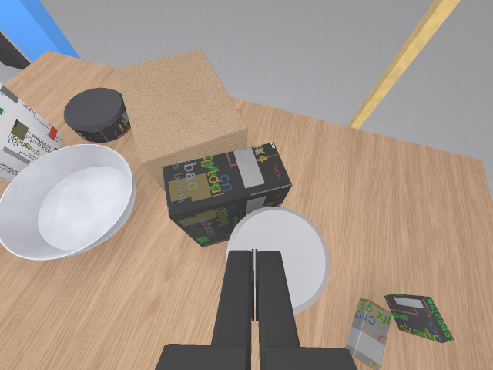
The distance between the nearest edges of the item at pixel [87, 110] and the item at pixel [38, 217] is 27 millimetres.
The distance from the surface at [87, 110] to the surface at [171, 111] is 144 millimetres.
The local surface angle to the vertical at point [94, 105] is 90°.
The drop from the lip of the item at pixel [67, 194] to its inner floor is 33 millimetres.
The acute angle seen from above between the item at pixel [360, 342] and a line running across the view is 59°.
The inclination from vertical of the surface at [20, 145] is 0°.
